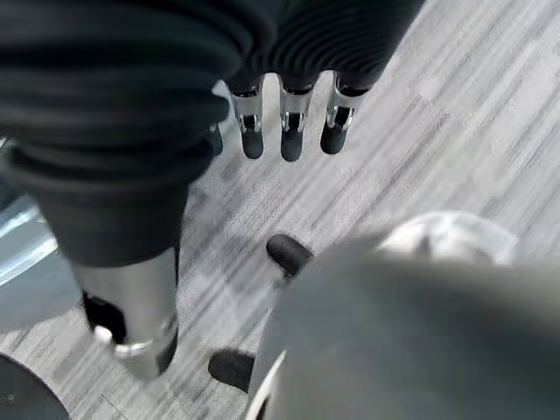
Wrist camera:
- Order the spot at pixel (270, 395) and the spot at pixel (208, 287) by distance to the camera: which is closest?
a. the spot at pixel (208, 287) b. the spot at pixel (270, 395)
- b. the spot at pixel (270, 395)
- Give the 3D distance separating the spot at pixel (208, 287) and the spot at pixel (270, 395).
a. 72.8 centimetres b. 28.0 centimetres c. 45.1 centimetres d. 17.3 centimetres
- c. 45.1 centimetres
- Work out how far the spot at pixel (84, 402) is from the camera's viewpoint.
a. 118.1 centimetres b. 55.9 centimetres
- b. 55.9 centimetres
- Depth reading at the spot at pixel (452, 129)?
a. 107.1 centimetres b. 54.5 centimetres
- b. 54.5 centimetres
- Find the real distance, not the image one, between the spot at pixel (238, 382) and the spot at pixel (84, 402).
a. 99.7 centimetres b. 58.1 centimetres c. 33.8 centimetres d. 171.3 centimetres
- c. 33.8 centimetres
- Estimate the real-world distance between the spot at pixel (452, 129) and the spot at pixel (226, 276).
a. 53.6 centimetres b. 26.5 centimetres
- a. 53.6 centimetres
